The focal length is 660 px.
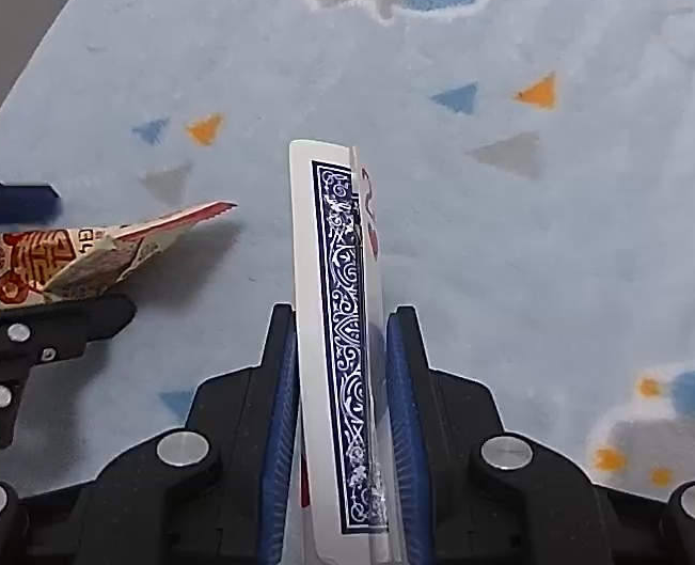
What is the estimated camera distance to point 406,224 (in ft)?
0.676

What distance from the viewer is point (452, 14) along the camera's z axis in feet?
0.810

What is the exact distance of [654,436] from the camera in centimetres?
15.1

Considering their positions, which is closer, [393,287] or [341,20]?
[393,287]

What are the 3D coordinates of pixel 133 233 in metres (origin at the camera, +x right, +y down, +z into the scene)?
(-0.068, -0.014, 0.202)

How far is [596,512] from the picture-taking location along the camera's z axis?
0.229 feet

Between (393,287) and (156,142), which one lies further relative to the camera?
(156,142)

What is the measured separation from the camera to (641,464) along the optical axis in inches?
5.89

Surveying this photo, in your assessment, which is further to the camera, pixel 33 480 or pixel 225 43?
pixel 225 43

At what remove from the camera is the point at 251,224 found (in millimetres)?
227

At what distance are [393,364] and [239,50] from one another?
8.28 inches

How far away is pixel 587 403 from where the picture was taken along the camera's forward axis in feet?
0.531

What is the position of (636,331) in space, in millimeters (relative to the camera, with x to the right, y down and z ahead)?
(78, 16, 166)

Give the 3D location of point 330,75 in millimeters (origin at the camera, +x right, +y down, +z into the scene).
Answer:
(-7, -82, 251)

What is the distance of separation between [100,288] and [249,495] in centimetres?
16.2

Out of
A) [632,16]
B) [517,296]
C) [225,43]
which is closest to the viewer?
[517,296]

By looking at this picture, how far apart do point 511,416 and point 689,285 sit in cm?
6.1

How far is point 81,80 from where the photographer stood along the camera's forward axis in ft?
1.023

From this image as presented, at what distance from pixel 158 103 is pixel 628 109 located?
0.199m

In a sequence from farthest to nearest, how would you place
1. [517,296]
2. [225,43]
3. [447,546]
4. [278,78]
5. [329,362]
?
1. [225,43]
2. [278,78]
3. [517,296]
4. [329,362]
5. [447,546]

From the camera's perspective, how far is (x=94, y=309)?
0.694 feet

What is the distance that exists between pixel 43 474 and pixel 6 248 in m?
0.091
